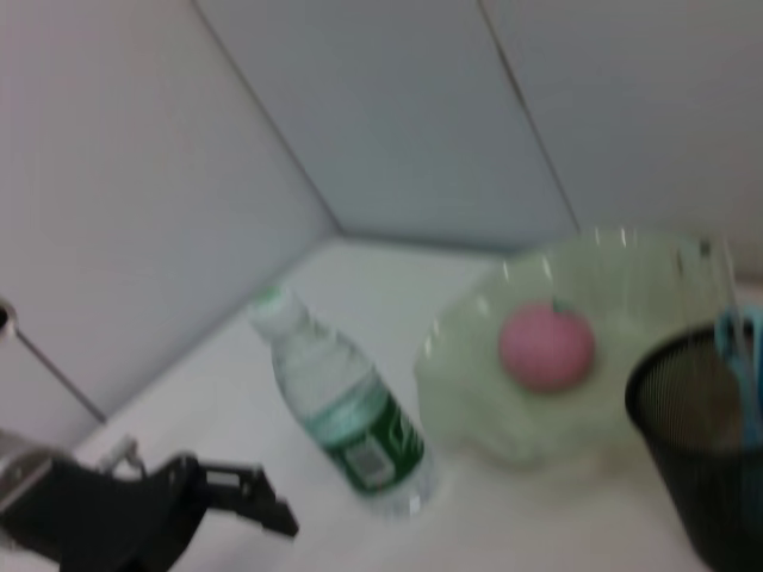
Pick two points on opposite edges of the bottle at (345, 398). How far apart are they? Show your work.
Physical span: about 5.7 cm
Opposite edges: (306, 431), (378, 372)
Span in the image = sqrt((378 - 306)^2 + (431 - 372)^2) = 93 px
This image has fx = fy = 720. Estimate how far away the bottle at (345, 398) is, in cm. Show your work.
Distance from the camera = focal length * physical span / span in the image = 720 * 5.7 / 93 = 44.1 cm
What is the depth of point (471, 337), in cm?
54.6
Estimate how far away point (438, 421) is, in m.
0.465
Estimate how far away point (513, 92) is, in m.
0.552
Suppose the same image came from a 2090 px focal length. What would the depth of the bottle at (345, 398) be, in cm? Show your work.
Distance from the camera = focal length * physical span / span in the image = 2090 * 5.7 / 93 = 128.1 cm
